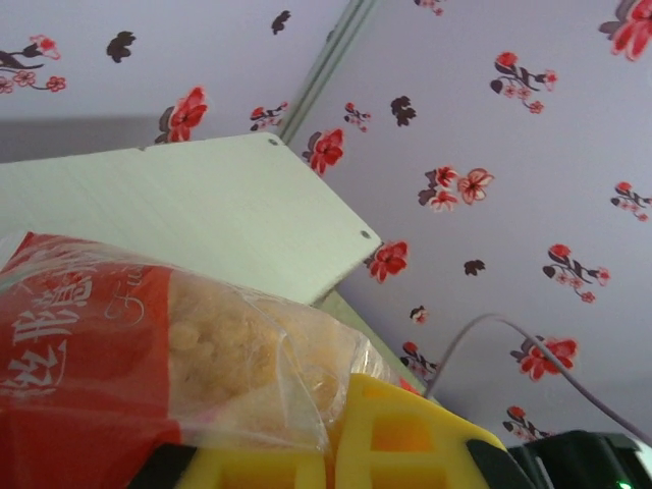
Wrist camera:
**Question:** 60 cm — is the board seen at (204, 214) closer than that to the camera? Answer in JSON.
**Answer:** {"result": true}

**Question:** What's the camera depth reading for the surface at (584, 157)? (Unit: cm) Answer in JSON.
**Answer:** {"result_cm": 64.5}

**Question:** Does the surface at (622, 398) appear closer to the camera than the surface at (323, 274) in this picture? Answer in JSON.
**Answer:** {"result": false}

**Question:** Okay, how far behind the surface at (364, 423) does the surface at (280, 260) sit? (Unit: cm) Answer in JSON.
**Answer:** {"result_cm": 27.7}

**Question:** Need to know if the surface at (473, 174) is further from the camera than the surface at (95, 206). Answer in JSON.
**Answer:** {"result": true}

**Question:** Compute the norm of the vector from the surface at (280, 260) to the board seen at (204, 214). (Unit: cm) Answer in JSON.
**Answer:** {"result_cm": 7.5}

